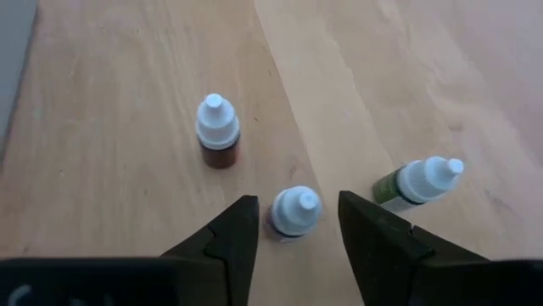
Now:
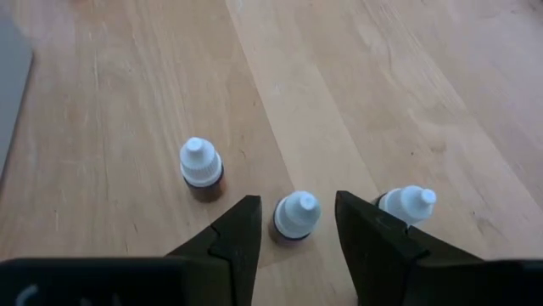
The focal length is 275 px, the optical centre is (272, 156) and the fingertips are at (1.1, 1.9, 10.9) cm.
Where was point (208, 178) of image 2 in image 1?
[224, 140]
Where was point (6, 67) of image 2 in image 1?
[8, 21]
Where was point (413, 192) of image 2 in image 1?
[437, 163]
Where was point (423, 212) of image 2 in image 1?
[447, 183]
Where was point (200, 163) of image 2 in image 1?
[218, 122]
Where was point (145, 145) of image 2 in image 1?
[155, 108]
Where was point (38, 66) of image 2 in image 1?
[42, 24]
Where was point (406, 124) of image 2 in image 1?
[424, 101]
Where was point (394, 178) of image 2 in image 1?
[410, 153]
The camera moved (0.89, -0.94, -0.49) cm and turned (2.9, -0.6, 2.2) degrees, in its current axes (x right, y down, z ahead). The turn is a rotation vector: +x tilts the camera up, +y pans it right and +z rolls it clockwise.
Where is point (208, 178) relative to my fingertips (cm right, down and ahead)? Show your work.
In image 1: (224, 140)
Lens distortion: small
With the camera's turn undone = (224, 140) rotated by (-2.9, 0.6, -2.2) degrees = (227, 156)
Parallax in y = 156 - 178 = -22 px
Pixels from centre = 156 - 156 = 0 px
Depth = (focal length * move down - pixels from centre * move ahead) / parallax = (275 * (-0.94) - 0 * (-0.49)) / (-22) = (-258.5 - 0) / (-22) = -258.5 / (-22) = 11.8 cm
Right of the camera = (x - centre x) * depth / focal length = (208 - 272) * 11.8 / 275 = -2.7 cm
Down from the camera = (y - centre y) * depth / focal length = (178 - 156) * 11.8 / 275 = 0.9 cm
Offset = (right, down, depth) - fingertips = (-2.7, 0.9, 11.8) - (1.1, 1.9, 10.9) = (-3.8, -1.0, 0.9) cm
Between the fingers? maybe
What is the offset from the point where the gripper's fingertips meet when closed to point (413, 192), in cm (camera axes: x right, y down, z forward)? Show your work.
In image 1: (437, 163)
Lens distortion: small
With the camera's turn undone = (437, 163) rotated by (-2.9, 0.6, -2.2) degrees = (442, 171)
Parallax in x = 442 - 413 = 29 px
Pixels from centre = 442 - 272 = 170 px
Depth = (focal length * move right - pixels from centre * move ahead) / parallax = (275 * 0.89 - 170 * (-0.49)) / 29 = (244.75 - (-83.3)) / 29 = 328.05 / 29 = 11.3 cm
Right of the camera = (x - centre x) * depth / focal length = (413 - 272) * 11.3 / 275 = 5.8 cm
Down from the camera = (y - centre y) * depth / focal length = (192 - 156) * 11.3 / 275 = 1.5 cm
Offset = (right, down, depth) - fingertips = (5.8, 1.5, 11.3) - (1.1, 1.9, 10.9) = (4.7, -0.4, 0.4) cm
Between the fingers? maybe
